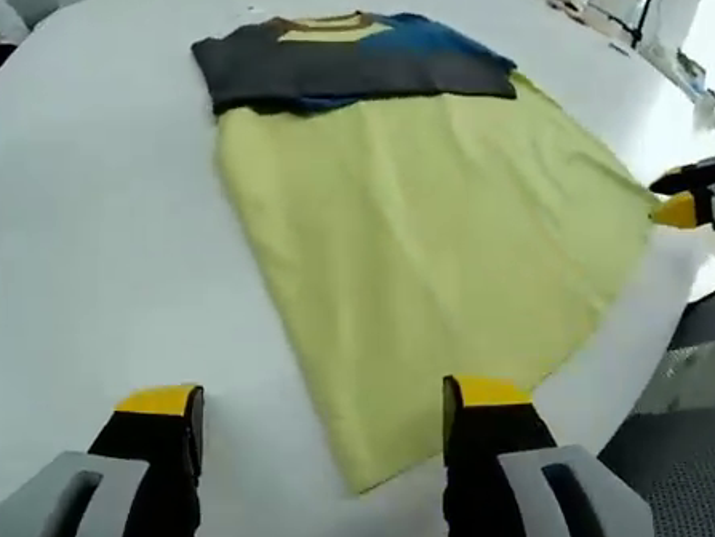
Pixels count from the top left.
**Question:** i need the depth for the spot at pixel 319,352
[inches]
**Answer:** Around 5.7 inches.

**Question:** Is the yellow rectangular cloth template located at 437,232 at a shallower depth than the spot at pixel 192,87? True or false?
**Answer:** True.

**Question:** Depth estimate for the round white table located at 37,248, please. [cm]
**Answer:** Around 14.0 centimetres.

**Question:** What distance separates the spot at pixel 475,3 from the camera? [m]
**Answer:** Around 0.546 metres.

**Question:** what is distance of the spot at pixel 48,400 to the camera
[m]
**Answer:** Around 0.104 metres.

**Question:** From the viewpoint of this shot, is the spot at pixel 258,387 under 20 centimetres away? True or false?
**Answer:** True.

